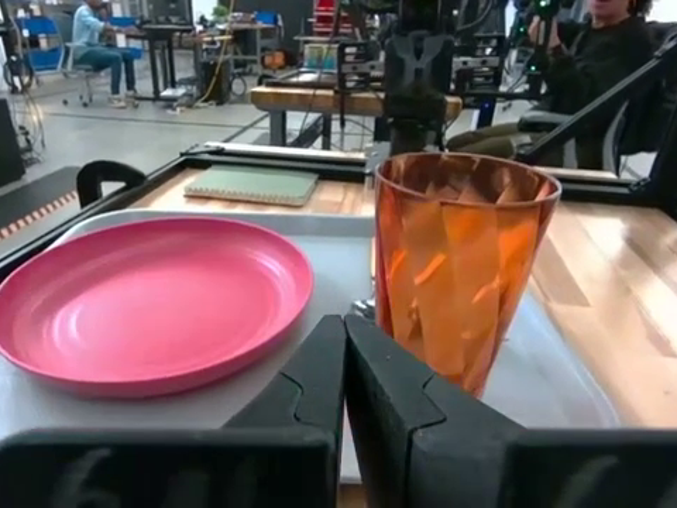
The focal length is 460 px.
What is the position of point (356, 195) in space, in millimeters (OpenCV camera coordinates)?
(25, -88, 692)

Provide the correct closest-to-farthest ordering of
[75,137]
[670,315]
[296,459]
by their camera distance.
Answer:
[296,459]
[670,315]
[75,137]

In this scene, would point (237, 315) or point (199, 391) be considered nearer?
point (199, 391)

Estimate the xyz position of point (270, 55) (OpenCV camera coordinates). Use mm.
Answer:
(-797, -2291, 5244)

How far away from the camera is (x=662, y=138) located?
672mm

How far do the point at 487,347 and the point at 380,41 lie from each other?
42.9 centimetres

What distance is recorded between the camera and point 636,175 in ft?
2.43

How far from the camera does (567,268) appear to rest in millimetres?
507

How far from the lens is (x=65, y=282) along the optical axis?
1.266 ft

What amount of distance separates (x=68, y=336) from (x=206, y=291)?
0.12 meters

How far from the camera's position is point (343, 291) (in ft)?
1.44

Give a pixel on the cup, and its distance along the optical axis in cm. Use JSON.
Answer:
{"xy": [459, 265], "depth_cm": 21.4}

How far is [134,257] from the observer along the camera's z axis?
0.44m

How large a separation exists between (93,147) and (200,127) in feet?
3.76

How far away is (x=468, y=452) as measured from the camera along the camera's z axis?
0.05 meters

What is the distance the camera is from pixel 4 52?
4.19 metres

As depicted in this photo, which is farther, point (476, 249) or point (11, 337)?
point (11, 337)

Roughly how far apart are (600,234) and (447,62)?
294 millimetres
